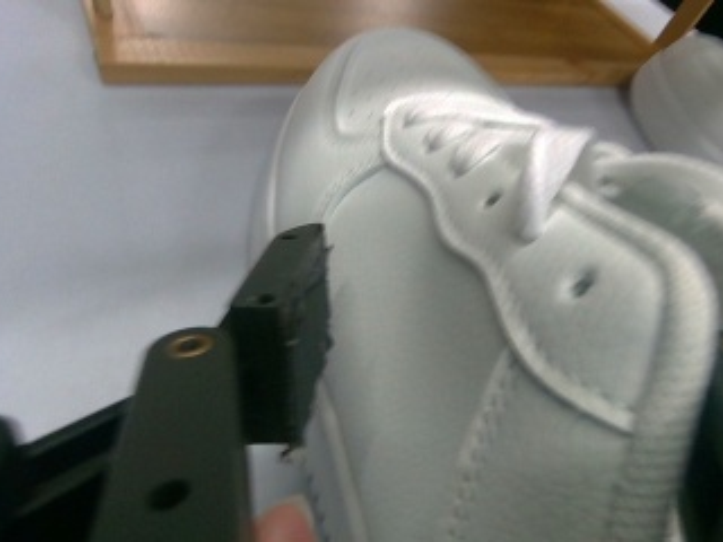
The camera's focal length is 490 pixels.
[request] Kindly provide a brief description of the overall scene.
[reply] A white lace-up shoe rests on a pale surface and occupies much of the view, with a dark gripper jaw beside it. A wooden object with a raised edge is visible at the top, and another white, rounded item is partly visible at the upper right. A fingertip appears at the bottom edge.
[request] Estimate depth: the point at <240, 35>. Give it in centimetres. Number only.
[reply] 25.5
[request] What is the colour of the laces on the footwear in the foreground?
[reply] White
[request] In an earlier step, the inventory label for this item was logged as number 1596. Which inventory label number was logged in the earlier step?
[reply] Number 1596
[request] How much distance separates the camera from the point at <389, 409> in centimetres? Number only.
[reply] 9.7
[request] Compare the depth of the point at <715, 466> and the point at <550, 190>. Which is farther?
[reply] point at <550, 190>
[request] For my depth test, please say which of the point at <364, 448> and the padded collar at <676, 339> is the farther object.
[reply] point at <364, 448>
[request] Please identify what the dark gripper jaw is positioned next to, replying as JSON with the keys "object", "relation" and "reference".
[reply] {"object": "dark gripper jaw", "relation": "next to", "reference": "shoe"}
